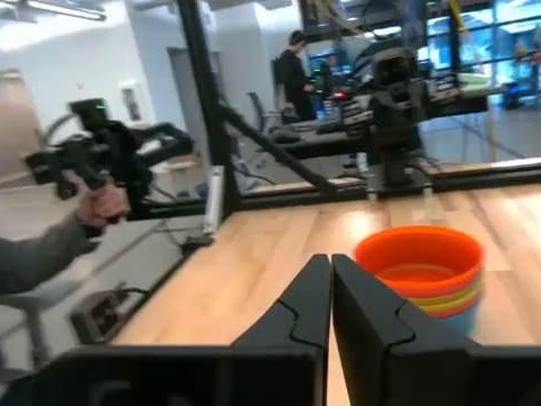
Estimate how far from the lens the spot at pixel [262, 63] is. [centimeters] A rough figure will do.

About 468 cm

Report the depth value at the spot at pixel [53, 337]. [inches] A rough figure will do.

About 18 in

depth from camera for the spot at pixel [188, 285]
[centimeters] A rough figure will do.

About 52 cm

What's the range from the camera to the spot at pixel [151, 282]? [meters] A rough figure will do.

About 0.55 m

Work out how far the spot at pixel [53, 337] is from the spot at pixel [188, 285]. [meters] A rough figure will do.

About 0.17 m

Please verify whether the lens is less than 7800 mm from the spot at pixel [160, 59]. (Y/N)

Y

